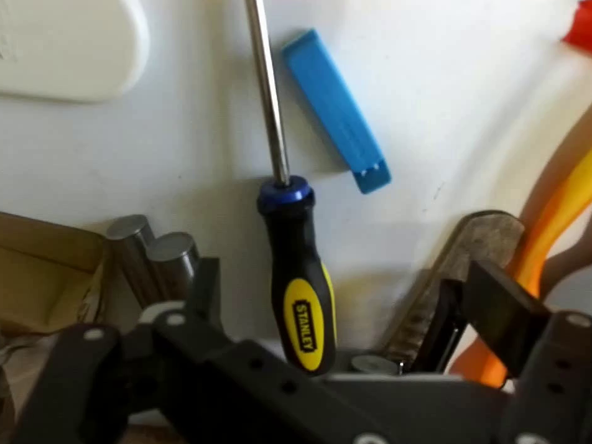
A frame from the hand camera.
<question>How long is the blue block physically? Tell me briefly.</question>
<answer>6.1 centimetres end to end.</answer>
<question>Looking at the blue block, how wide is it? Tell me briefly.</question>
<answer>1.4 centimetres</answer>
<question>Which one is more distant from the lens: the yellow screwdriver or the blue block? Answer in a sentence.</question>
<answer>The yellow screwdriver is more distant.</answer>
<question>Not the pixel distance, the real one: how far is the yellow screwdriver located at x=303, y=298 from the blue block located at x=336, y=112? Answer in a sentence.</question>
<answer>My estimate is 7.4 centimetres.</answer>
